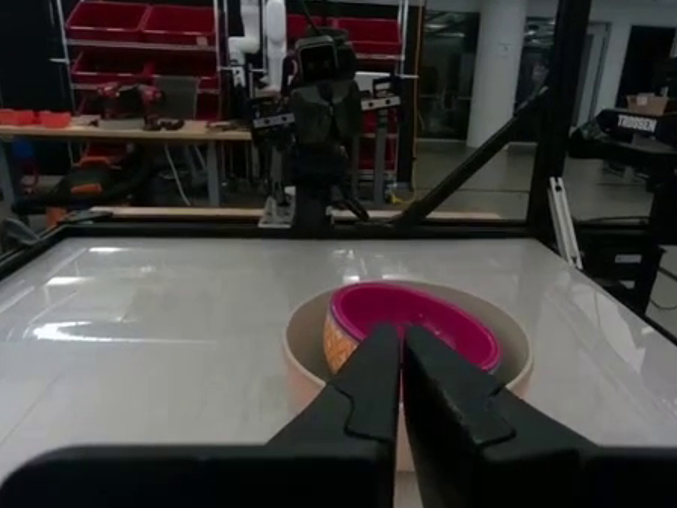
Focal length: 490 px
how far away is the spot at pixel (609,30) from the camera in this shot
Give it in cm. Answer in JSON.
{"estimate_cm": 412.4}
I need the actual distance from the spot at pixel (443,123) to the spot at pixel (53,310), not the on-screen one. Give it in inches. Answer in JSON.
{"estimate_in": 172.5}
